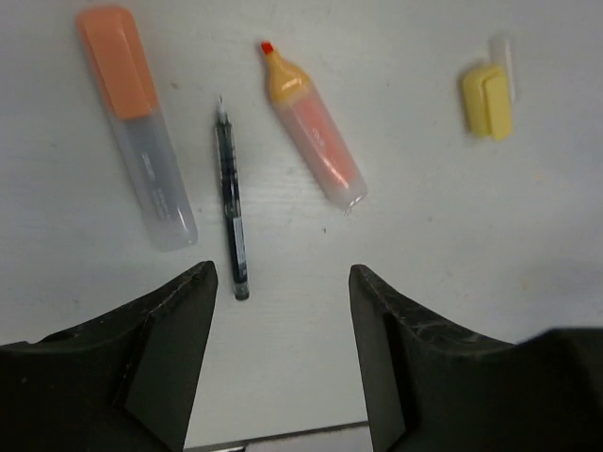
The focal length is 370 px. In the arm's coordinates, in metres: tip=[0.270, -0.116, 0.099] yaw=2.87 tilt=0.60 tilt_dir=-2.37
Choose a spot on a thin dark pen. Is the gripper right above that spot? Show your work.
Thin dark pen: at (231, 201)
Spot straight below the gripper: (242, 212)
Gap right in the picture ≈ -0.006 m
Gap up in the picture ≈ 0.008 m
Picture right, in the arm's axes = (cos(yaw), sin(yaw)) = (cos(2.87), sin(2.87)) = (-0.963, 0.268)
Picture up, in the arm's axes = (-sin(yaw), cos(yaw)) = (-0.268, -0.963)
Move = gap right × picture right + gap up × picture up = -0.006 × (-0.963, 0.268) + 0.008 × (-0.268, -0.963) = (0.004, -0.009) m
Target = tip + move = (0.270, -0.116) + (0.004, -0.009) = (0.274, -0.125) m
Length of the move = √(0.004² + (-0.009)²) = 0.010 m
Lined up (within 0.02 m)? 0.010 < 0.02, so yes
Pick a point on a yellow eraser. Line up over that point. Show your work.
Yellow eraser: at (487, 99)
Spot straight below the gripper: (242, 212)
Gap right in the picture ≈ 0.149 m
Gap up in the picture ≈ 0.063 m
Picture right, in the arm's axes = (cos(yaw), sin(yaw)) = (cos(2.87), sin(2.87)) = (-0.963, 0.268)
Picture up, in the arm's axes = (-sin(yaw), cos(yaw)) = (-0.268, -0.963)
Move = gap right × picture right + gap up × picture up = 0.149 × (-0.963, 0.268) + 0.063 × (-0.268, -0.963) = (-0.160, -0.021) m
Target = tip + move = (0.270, -0.116) + (-0.160, -0.021) = (0.110, -0.137) m
Length of the move = √((-0.160)² + (-0.021)²) = 0.161 m
Lined up before the move (within 0.02 m)? 0.161 ≥ 0.02, so no
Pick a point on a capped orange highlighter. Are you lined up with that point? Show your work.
Capped orange highlighter: at (137, 122)
Spot straight below the gripper: (242, 212)
Gap right in the picture ≈ -0.050 m
Gap up in the picture ≈ 0.053 m
Picture right, in the arm's axes = (cos(yaw), sin(yaw)) = (cos(2.87), sin(2.87)) = (-0.963, 0.268)
Picture up, in the arm's axes = (-sin(yaw), cos(yaw)) = (-0.268, -0.963)
Move = gap right × picture right + gap up × picture up = -0.050 × (-0.963, 0.268) + 0.053 × (-0.268, -0.963) = (0.034, -0.064) m
Target = tip + move = (0.270, -0.116) + (0.034, -0.064) = (0.304, -0.180) m
Length of the move = √(0.034² + (-0.064)²) = 0.072 m
Lined up (within 0.02 m)? 0.072 ≥ 0.02, so no
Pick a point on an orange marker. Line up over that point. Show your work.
Orange marker: at (311, 122)
Spot straight below the gripper: (242, 212)
Gap right in the picture ≈ 0.038 m
Gap up in the picture ≈ 0.051 m
Picture right, in the arm's axes = (cos(yaw), sin(yaw)) = (cos(2.87), sin(2.87)) = (-0.963, 0.268)
Picture up, in the arm's axes = (-sin(yaw), cos(yaw)) = (-0.268, -0.963)
Move = gap right × picture right + gap up × picture up = 0.038 × (-0.963, 0.268) + 0.051 × (-0.268, -0.963) = (-0.050, -0.039) m
Target = tip + move = (0.270, -0.116) + (-0.050, -0.039) = (0.220, -0.155) m
Length of the move = √((-0.050)² + (-0.039)²) = 0.063 m
Lined up before the move (within 0.02 m)? 0.063 ≥ 0.02, so no
